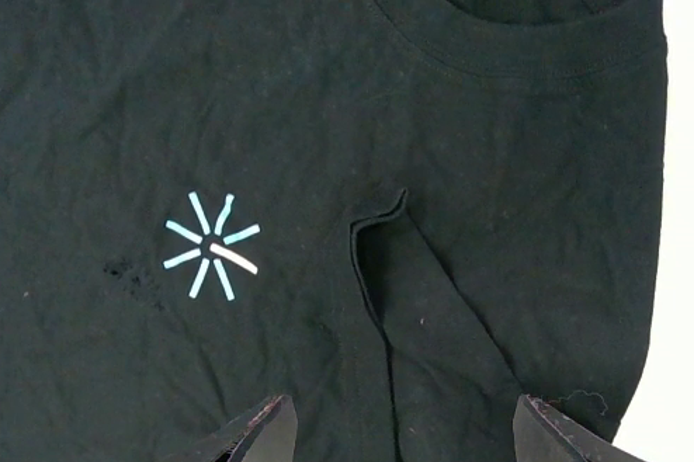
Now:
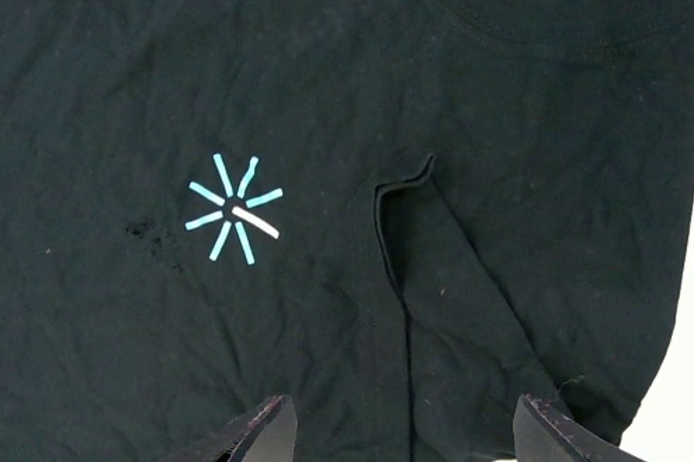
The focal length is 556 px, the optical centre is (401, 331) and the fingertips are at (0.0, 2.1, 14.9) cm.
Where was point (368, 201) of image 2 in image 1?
[344, 236]
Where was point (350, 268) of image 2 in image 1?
[330, 302]
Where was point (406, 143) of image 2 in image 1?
[379, 178]
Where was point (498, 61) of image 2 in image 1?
[465, 94]
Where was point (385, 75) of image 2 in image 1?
[355, 110]
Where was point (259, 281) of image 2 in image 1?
[239, 317]
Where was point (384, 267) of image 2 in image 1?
[362, 300]
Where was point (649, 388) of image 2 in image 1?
[628, 407]
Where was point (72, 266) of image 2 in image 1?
[51, 308]
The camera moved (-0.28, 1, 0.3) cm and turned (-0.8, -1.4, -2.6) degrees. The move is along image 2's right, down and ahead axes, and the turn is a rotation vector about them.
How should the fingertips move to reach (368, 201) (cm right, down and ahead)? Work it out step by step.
In image 1: (344, 236)
Lens distortion: small
Corrected for the turn = (344, 236) rotated by (0.8, 1.4, 2.6) degrees = (362, 226)
Parallax in y = 226 − 201 = 25 px
Pixels from centre = 226 − 331 = -105 px
Depth = (focal length × move down − pixels from centre × move ahead) / parallax = (556 × 1 − (-105) × 0.3) / 25 = (556 − (-31.5)) / 25 = 587.5 / 25 = 23.5 cm
Right of the camera = (x − centre x) × depth / focal length = (368 − 401) × 23.5 / 556 = -1.4 cm
Down from the camera = (y − centre y) × depth / focal length = (201 − 331) × 23.5 / 556 = -5.5 cm
From the fingertips = (right, down, depth) − fingertips = (-1.4, -5.5, 23.5) − (0.0, 2.1, 14.9) = (-1.4, -7.6, 8.6) cm
If I closed now, would that point be between the fingertips? no
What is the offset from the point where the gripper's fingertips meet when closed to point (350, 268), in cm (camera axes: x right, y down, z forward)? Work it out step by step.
In image 1: (330, 302)
Lens distortion: small
Corrected for the turn = (330, 302) rotated by (0.8, 1.4, 2.6) degrees = (345, 291)
Parallax in y = 291 − 268 = 23 px
Pixels from centre = 291 − 331 = -40 px
Depth = (focal length × move down − pixels from centre × move ahead) / parallax = (556 × 1 − (-40) × 0.3) / 23 = (556 − (-12)) / 23 = 568 / 23 = 24.7 cm
Right of the camera = (x − centre x) × depth / focal length = (350 − 401) × 24.7 / 556 = -2.3 cm
Down from the camera = (y − centre y) × depth / focal length = (268 − 331) × 24.7 / 556 = -2.8 cm
From the fingertips = (right, down, depth) − fingertips = (-2.3, -2.8, 24.7) − (0.0, 2.1, 14.9) = (-2.3, -4.9, 9.8) cm
If I closed now, would that point be between the fingertips? no
